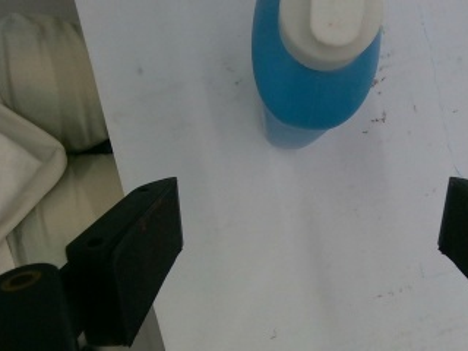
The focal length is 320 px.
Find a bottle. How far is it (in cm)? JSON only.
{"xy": [294, 87], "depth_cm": 12.5}
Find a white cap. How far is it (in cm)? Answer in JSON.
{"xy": [329, 28], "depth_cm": 9.6}
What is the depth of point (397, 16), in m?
0.280
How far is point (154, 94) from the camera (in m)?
0.276
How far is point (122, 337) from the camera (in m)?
0.069
